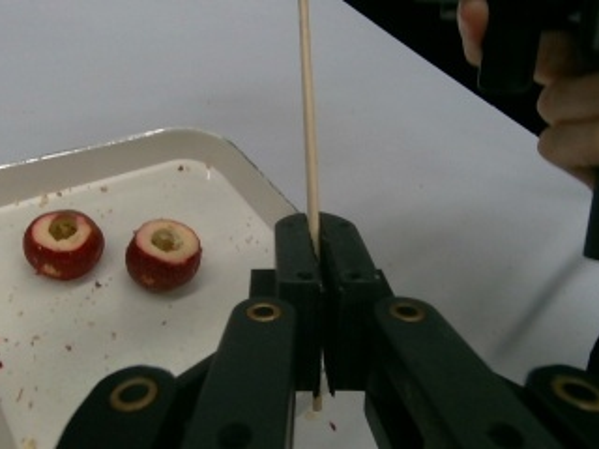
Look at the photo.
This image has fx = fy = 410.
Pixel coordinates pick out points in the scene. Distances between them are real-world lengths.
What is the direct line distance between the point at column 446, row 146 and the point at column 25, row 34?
Looks like 0.330 m.

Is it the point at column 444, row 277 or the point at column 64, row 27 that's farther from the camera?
I think the point at column 64, row 27.

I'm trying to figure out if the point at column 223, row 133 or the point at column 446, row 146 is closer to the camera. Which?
That would be the point at column 223, row 133.

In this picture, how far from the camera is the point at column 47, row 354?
0.140 m or so.

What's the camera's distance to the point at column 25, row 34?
Roughly 0.270 m.

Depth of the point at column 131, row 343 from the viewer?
It's roughly 0.152 m from the lens.

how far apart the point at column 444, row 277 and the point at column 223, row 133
Straight line: 0.162 m.

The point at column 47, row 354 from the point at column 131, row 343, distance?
Around 0.029 m.

